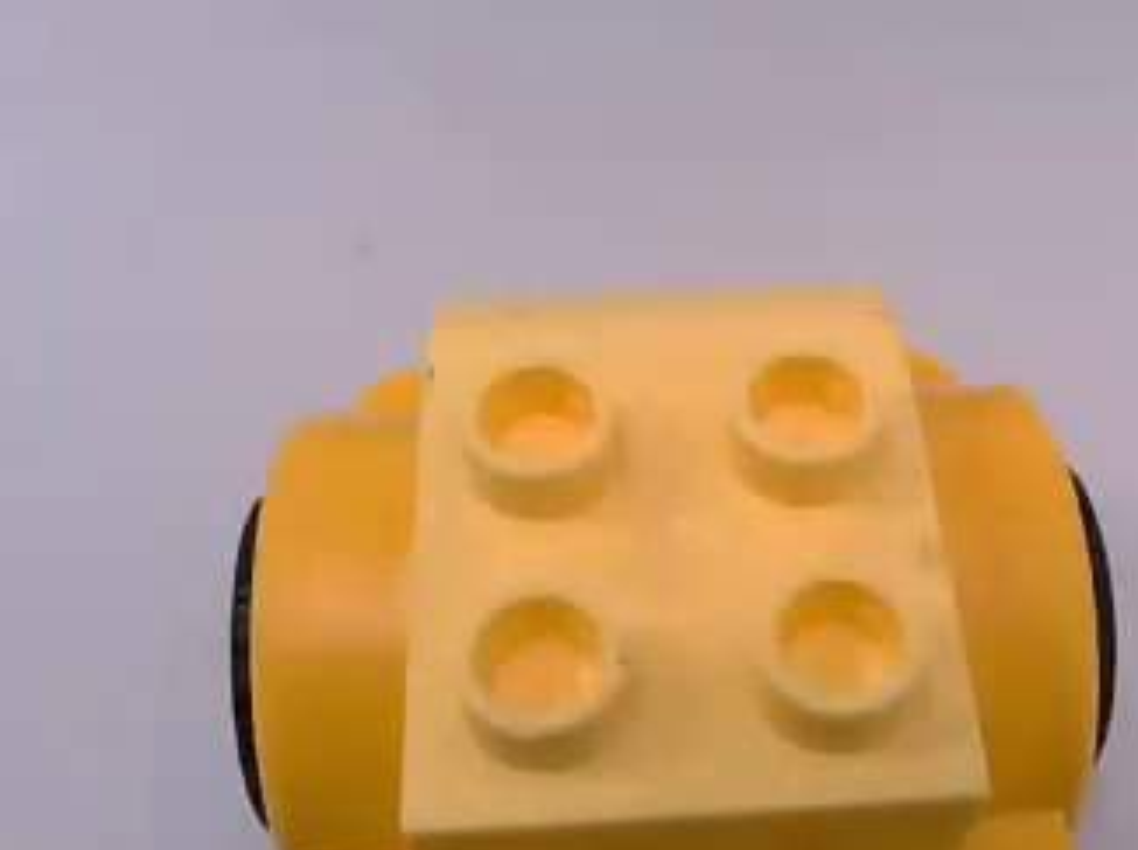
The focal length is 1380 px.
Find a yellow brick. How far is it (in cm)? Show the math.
Pixel: (688, 690)
Opposite edges: (411, 628), (949, 591)
Size in the image = sqrt((949 - 411)^2 + (628 - 591)^2) = 539 px
Physical size: about 3.1 cm
Depth = focal length * physical size / size in the image = 1380 * 3.1 / 539 = 7.9 cm
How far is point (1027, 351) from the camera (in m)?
0.14
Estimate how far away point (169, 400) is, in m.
0.14
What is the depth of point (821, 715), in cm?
7.3
